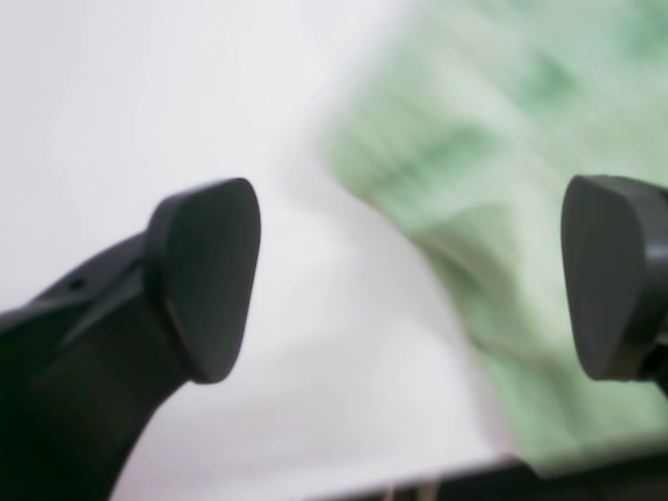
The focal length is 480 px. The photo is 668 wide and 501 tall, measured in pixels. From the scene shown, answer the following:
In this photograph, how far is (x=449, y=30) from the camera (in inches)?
6.33

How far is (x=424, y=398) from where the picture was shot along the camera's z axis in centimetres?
21.8

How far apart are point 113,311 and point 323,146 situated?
0.459ft

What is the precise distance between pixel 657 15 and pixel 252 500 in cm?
31.5

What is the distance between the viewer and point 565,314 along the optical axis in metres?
0.17

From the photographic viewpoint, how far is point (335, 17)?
0.18 metres

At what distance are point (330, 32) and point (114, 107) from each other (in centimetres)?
12.0

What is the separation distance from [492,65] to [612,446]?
160mm

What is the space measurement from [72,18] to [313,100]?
0.416 feet

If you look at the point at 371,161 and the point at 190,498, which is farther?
the point at 190,498

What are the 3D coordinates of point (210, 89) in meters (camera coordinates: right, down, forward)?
(-0.051, -0.069, 0.216)

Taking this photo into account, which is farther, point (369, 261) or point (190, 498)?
point (190, 498)

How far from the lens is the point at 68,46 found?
247mm

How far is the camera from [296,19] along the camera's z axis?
0.19 metres

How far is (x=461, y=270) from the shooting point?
188mm

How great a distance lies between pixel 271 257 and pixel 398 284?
6.3 centimetres

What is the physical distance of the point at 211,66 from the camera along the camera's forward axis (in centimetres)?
21.2

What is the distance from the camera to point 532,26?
14.8 cm

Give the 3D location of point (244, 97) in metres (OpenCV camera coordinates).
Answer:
(-0.036, -0.065, 0.210)

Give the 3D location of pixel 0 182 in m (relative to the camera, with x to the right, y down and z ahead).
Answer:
(-0.184, -0.039, 0.305)
